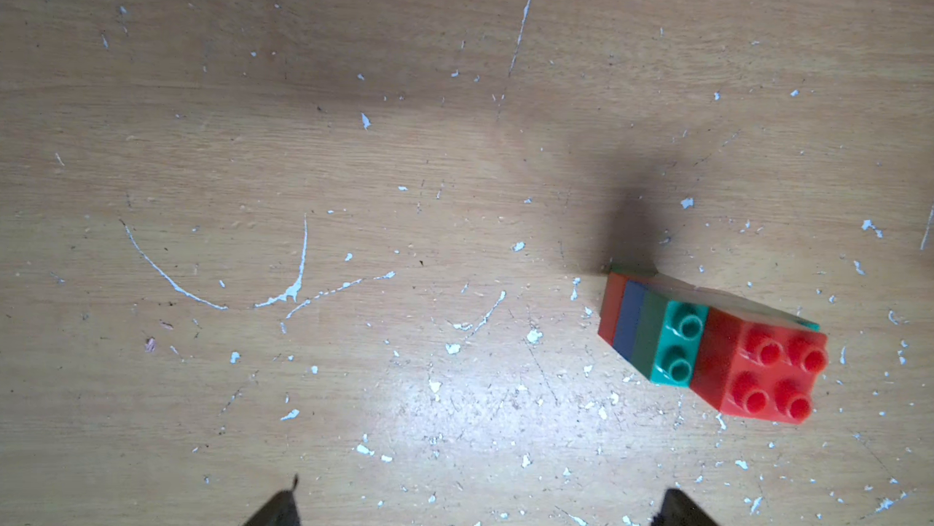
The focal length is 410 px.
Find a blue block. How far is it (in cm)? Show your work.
Position in the image: (633, 293)
Edge pixels: (621, 355), (637, 282)
Apparent span = √((637 − 621)² + (355 − 282)²) = 75 px
Physical span ≈ 3.2 cm
Distance = focal length × physical span / apparent span = 410 × 3.2 / 75 = 17.5 cm
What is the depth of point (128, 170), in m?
0.22
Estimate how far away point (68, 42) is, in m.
0.21
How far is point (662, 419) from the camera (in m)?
0.27
